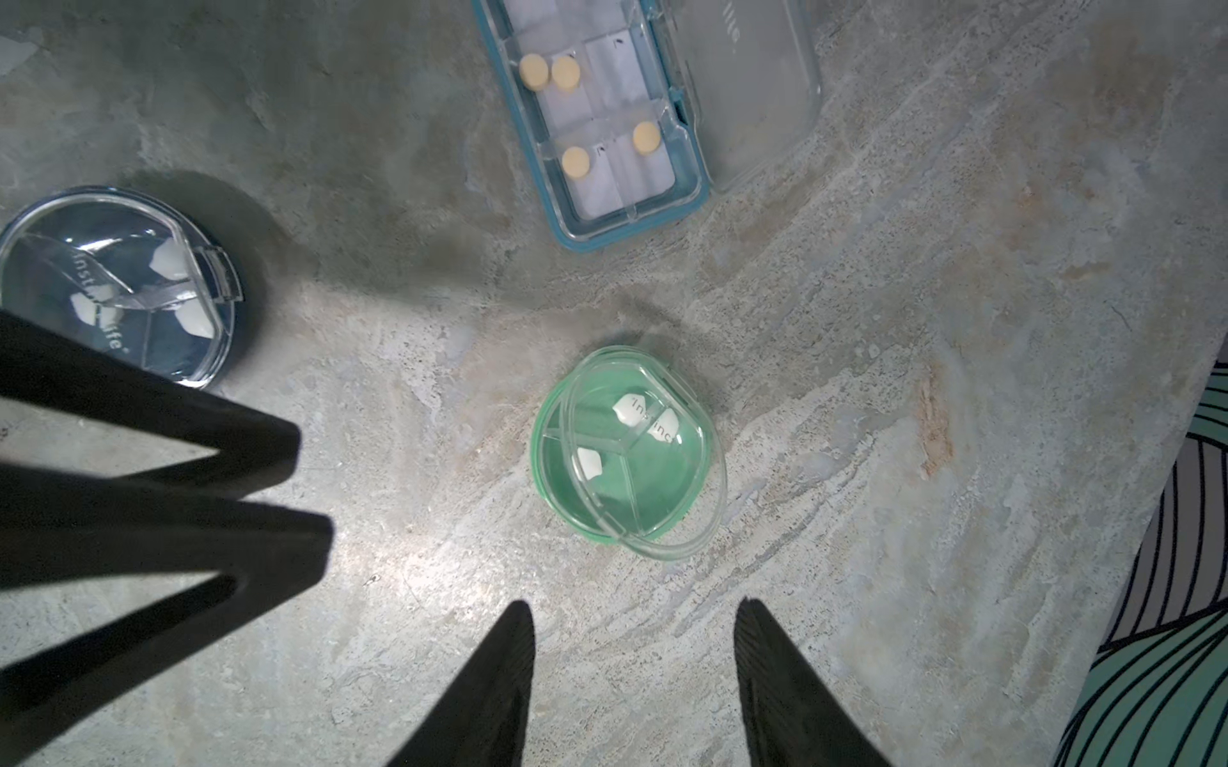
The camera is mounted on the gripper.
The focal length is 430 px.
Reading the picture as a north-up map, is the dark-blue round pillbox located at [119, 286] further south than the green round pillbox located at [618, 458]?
No.
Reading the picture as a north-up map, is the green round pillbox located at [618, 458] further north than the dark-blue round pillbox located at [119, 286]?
No.
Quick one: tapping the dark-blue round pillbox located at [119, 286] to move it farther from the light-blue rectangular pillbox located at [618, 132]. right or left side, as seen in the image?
Right.
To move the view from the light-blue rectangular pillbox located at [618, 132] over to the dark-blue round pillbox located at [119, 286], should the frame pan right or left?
Left.
